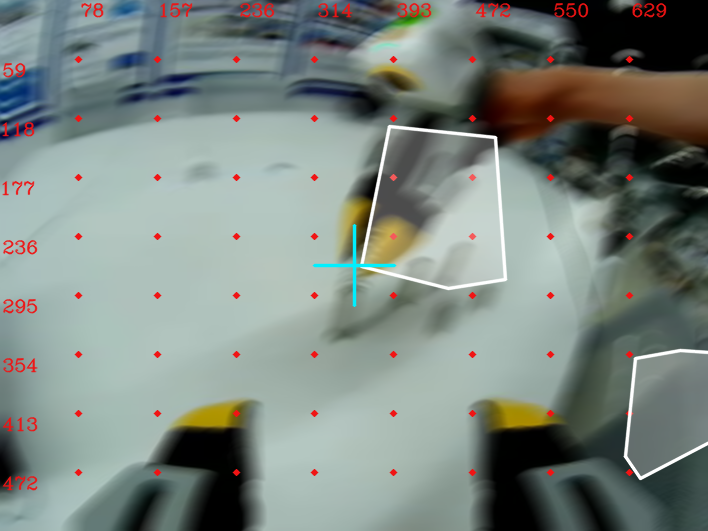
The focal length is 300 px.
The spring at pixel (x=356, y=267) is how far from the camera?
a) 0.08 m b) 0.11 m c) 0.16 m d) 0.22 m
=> d)
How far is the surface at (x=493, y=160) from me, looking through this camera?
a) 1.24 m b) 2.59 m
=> a)
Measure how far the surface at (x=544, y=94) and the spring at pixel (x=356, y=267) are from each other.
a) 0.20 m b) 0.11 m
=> a)
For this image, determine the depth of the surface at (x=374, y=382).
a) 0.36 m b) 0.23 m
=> b)
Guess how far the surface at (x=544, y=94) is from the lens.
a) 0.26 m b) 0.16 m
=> b)
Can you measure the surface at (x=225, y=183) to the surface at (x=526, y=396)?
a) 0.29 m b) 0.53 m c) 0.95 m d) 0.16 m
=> b)
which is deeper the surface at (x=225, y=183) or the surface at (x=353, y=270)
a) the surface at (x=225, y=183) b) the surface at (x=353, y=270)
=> a)
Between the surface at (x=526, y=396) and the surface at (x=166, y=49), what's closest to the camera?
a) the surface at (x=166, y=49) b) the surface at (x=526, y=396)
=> b)
